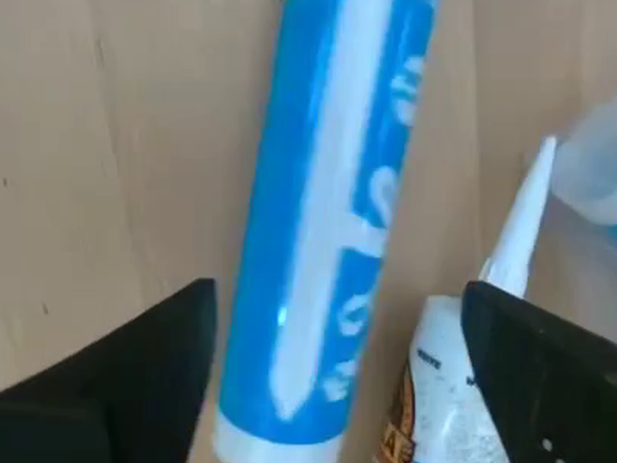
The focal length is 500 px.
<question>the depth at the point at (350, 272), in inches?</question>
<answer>6.1 inches</answer>
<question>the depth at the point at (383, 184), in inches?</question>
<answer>6.1 inches</answer>
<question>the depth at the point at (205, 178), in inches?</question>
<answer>7.4 inches</answer>
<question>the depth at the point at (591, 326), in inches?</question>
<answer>9.7 inches</answer>
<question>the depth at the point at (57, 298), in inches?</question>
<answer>7.2 inches</answer>
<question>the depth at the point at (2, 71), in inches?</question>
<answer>6.4 inches</answer>
